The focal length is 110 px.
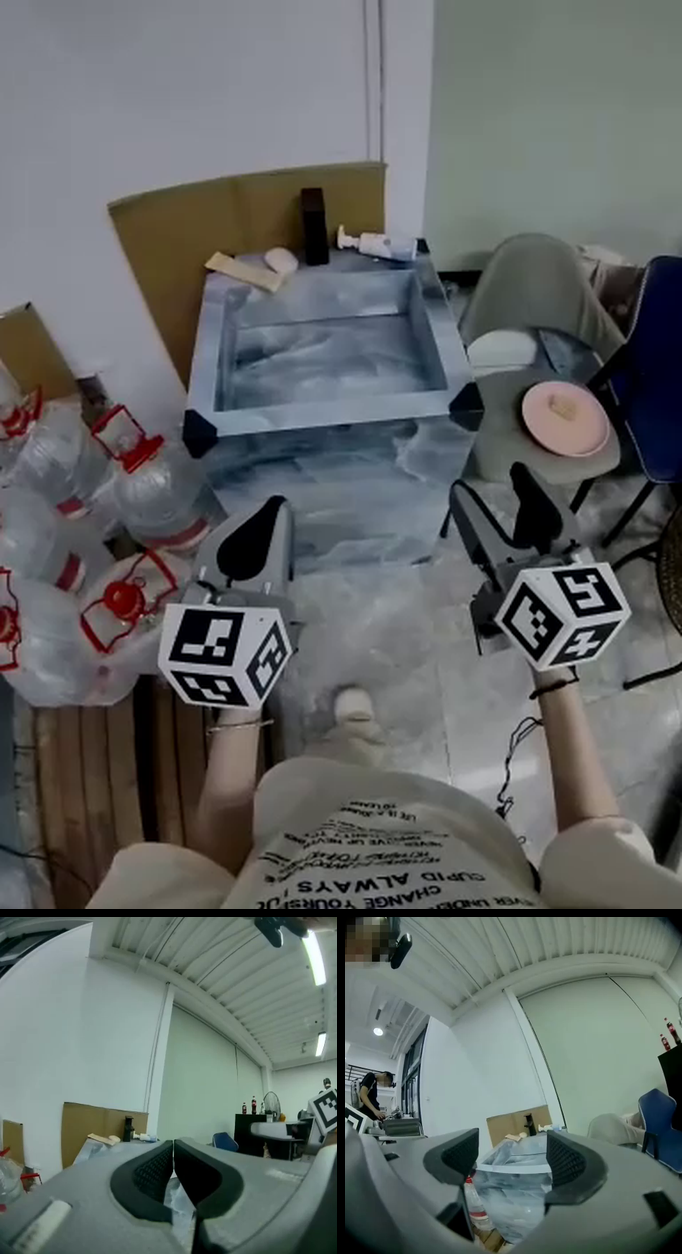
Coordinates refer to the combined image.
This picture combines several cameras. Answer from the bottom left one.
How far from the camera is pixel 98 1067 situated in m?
0.729

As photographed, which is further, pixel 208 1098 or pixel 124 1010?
pixel 208 1098

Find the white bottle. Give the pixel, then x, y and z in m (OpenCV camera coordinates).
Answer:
(146, 1137), at (-0.158, 0.359, 0.705)

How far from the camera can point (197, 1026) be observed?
1.607 m

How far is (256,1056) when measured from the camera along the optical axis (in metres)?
2.489

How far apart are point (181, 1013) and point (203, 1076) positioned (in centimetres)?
102.0

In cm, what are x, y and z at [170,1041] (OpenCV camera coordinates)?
(1.4, -54.3, 128.9)

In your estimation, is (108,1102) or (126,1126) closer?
(126,1126)

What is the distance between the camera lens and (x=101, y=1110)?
0.664m

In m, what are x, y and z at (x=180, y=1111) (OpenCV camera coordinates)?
(0.129, 0.295, 1.205)

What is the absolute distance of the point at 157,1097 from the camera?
0.887 m

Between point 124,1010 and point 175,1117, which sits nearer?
point 124,1010

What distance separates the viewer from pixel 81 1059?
26.32 inches

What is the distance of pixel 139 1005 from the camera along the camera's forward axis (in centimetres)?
96.8

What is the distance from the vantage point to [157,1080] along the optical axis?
2.991 ft

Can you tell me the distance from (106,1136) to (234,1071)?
7.474 ft

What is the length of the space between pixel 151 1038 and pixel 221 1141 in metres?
1.309

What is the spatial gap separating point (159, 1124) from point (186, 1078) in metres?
0.647
